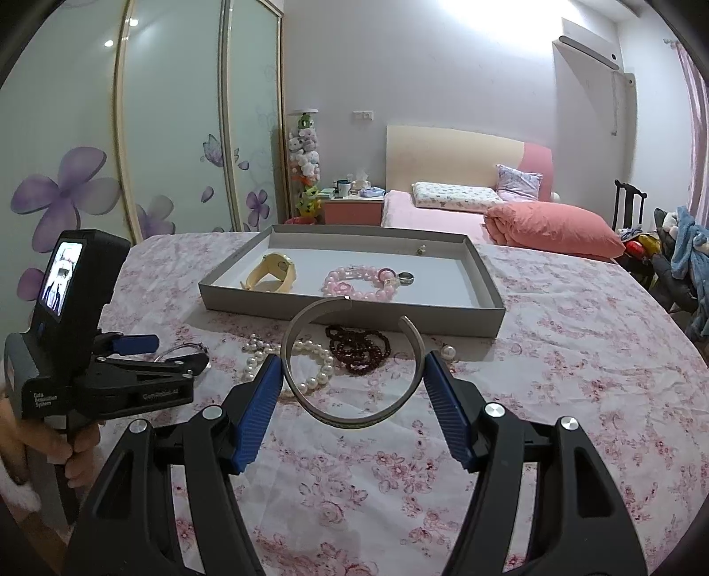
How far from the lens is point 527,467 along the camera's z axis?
127 mm

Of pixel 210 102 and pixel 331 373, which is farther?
pixel 210 102

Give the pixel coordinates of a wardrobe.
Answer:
(133,155)

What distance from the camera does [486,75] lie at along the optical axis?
1.549 meters

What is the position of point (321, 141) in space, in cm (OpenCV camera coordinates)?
(-27.2, -124.6, 207.8)

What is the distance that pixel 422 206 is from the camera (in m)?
1.758

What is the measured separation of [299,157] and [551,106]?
2.291 metres

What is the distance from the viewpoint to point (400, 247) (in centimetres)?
42.1

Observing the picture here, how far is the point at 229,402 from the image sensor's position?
0.265ft

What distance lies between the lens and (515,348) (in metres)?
0.230

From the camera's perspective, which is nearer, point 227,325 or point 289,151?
point 227,325

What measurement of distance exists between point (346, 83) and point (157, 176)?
5.545 ft

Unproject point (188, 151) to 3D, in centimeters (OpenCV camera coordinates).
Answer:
(-83.8, -69.2, 107.9)

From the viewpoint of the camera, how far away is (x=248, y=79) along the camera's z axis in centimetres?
137.6

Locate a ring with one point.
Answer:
(406,278)

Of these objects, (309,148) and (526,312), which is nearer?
(526,312)

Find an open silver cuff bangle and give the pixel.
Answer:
(306, 406)

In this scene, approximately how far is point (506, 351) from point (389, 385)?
12.1 centimetres

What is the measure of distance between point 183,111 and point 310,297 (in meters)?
1.379

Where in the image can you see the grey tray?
(355, 308)

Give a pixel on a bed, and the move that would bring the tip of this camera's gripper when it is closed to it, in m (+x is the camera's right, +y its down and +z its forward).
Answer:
(510, 217), offset (0.727, -0.364, 0.970)

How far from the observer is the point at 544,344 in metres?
0.230
